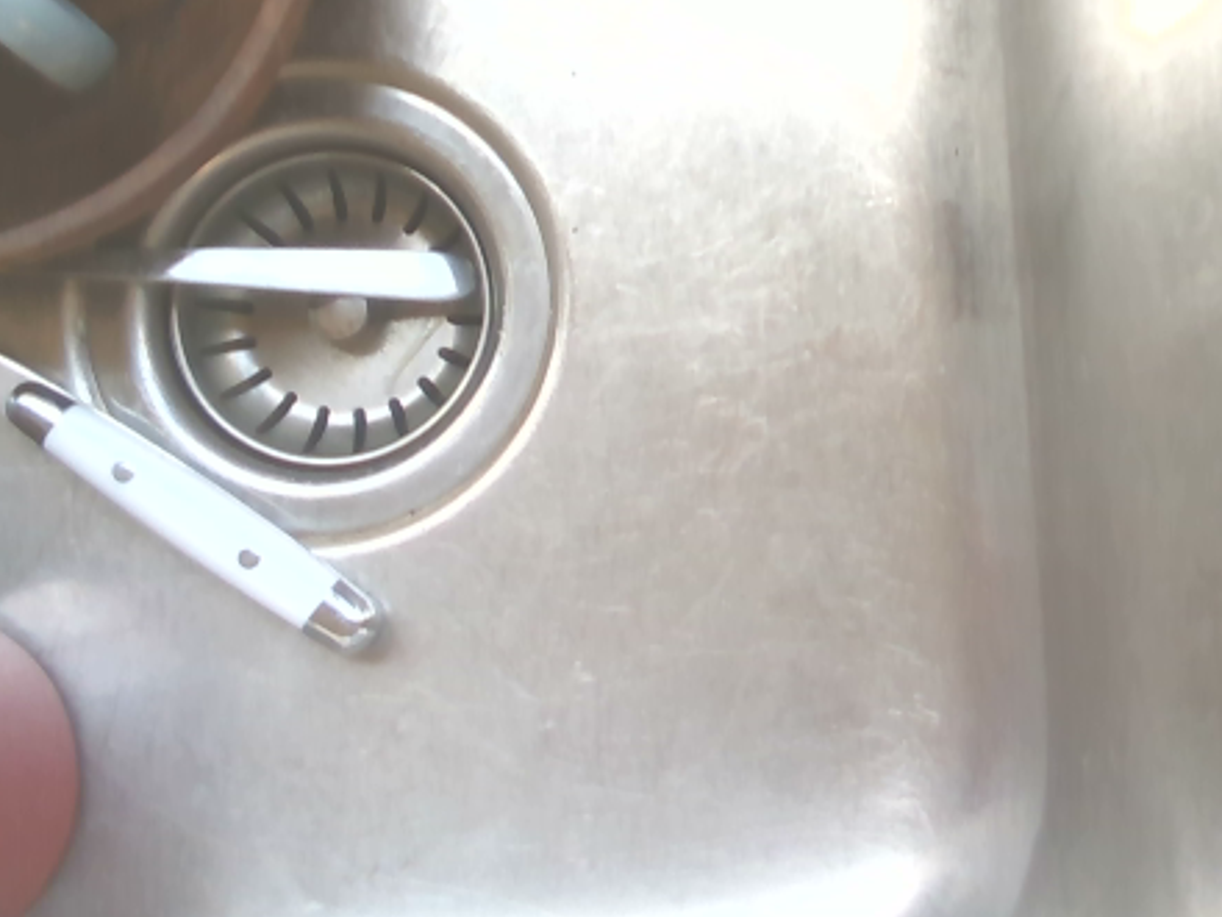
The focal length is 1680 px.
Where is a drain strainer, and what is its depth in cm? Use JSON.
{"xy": [326, 382], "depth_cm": 41.2}
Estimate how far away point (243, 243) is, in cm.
41.4
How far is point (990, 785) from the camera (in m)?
0.40
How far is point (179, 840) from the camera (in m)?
0.40
